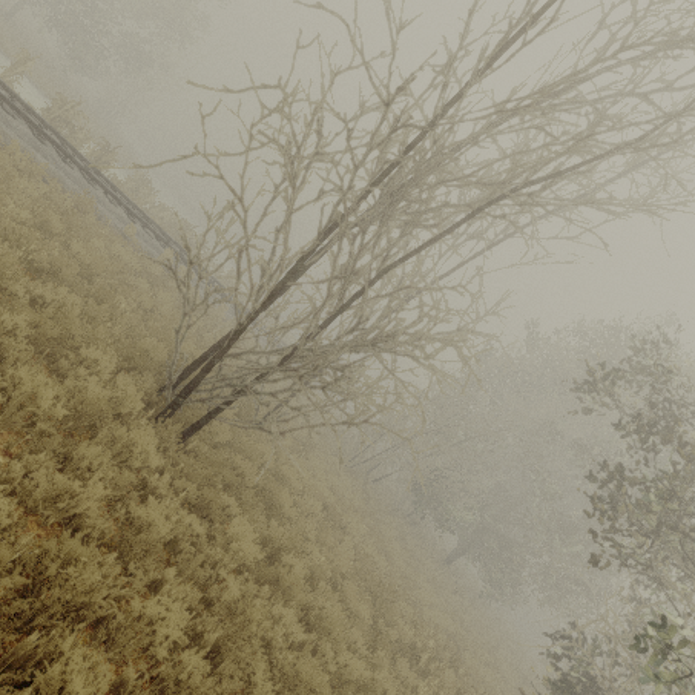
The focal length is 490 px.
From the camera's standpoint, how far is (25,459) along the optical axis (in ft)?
15.8

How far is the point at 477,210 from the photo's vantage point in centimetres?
839

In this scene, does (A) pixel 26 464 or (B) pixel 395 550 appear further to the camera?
(B) pixel 395 550

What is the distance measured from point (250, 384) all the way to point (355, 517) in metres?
8.22

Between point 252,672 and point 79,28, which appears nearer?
point 252,672

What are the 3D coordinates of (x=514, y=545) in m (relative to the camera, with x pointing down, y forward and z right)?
(10.87, 27.37, 9.16)

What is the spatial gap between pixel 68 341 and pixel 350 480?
14.0 metres

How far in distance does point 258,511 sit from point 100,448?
355cm

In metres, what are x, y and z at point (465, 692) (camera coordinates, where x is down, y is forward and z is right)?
(7.37, 10.65, 2.51)

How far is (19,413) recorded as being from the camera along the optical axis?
5.10 metres

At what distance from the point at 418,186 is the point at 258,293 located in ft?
10.8

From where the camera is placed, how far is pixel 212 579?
6279 millimetres

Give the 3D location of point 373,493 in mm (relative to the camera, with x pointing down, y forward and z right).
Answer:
(6569, 22271, 1151)

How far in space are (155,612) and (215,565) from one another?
224 cm

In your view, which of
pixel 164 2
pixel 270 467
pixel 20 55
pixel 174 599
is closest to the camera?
pixel 174 599

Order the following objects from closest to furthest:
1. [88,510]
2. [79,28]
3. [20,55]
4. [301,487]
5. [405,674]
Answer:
[88,510]
[405,674]
[301,487]
[20,55]
[79,28]

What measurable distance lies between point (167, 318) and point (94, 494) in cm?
751

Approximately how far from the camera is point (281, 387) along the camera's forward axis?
20.7m

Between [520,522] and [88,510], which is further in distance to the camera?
[520,522]

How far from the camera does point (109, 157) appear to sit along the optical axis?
19.6m

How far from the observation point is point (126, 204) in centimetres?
1658

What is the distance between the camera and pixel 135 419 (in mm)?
7408

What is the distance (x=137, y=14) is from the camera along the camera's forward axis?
3468 centimetres
